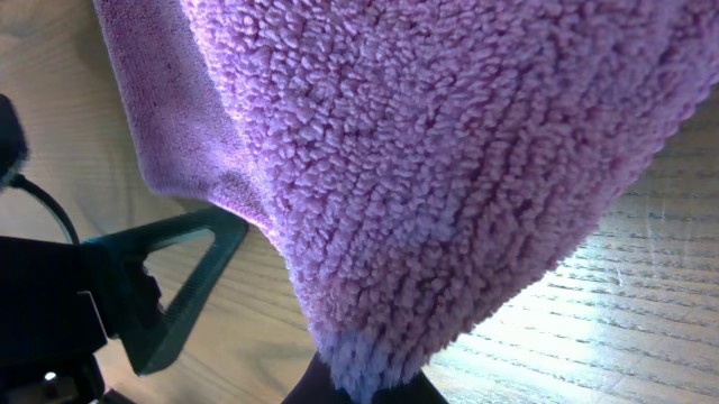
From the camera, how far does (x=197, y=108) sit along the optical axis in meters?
0.148

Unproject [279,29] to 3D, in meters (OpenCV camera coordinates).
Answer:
(-0.019, -0.043, 0.091)

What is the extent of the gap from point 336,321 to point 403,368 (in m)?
0.018

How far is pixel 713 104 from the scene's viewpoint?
0.249 ft

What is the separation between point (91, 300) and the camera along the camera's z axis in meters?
0.156

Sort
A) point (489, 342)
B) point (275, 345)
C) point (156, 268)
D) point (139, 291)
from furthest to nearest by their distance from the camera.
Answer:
point (156, 268) > point (275, 345) > point (139, 291) > point (489, 342)

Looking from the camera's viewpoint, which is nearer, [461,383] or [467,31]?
[467,31]

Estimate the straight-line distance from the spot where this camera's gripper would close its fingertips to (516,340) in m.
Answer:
0.063

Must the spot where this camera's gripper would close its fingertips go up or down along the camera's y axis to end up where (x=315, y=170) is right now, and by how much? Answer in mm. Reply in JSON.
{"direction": "up", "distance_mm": 42}

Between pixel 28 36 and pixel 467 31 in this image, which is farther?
pixel 28 36

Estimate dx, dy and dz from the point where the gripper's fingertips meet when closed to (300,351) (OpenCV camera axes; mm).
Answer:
(-30, 47, 101)

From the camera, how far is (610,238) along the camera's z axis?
3.78 inches

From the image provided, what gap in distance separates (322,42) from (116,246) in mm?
133

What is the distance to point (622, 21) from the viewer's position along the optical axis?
7.2 cm

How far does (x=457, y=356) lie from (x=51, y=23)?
0.258 m

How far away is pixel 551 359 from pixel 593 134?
0.081 meters

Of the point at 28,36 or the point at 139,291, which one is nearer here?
the point at 139,291

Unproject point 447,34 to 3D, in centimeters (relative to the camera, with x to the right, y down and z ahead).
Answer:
(2.1, -3.9, 8.4)

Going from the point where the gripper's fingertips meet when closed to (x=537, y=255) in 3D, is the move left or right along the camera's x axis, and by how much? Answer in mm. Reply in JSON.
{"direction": "right", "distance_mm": 40}

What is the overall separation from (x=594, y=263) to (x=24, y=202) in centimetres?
44.1

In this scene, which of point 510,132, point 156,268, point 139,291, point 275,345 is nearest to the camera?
point 510,132

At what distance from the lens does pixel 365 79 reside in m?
0.089

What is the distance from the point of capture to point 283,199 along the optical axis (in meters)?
0.091

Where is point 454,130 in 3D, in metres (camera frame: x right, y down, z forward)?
(0.023, -0.016, 0.084)

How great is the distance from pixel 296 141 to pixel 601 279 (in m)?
0.092

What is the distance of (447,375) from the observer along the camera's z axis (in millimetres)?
147

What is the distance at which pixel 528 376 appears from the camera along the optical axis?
0.127 m
